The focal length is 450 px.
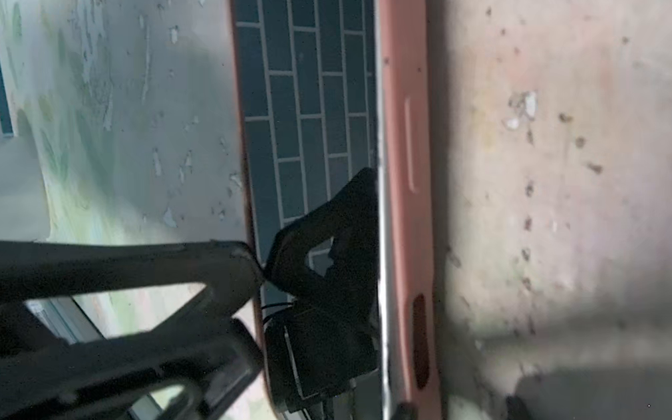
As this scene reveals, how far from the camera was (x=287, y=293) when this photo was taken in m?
0.130

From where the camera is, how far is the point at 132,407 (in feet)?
0.399

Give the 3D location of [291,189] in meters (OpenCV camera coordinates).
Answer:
(-0.011, -0.005, 0.130)

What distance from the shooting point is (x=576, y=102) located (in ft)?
0.222

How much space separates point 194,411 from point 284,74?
0.252 feet

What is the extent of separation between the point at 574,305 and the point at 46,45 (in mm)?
393

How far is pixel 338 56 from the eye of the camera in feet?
0.362

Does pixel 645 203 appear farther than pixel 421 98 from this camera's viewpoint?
No

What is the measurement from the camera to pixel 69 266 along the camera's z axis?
0.397 ft

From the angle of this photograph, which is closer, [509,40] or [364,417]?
[509,40]

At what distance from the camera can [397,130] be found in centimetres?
8.5

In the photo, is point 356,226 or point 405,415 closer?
point 405,415

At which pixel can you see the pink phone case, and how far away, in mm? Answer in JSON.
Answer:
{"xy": [411, 26], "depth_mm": 82}

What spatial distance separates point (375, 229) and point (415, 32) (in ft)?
0.144

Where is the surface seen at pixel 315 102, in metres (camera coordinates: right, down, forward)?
(-0.004, -0.026, 0.120)

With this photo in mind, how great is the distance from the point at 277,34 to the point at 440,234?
0.065 meters

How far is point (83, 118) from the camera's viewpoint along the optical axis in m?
0.326

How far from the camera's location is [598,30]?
0.204 ft
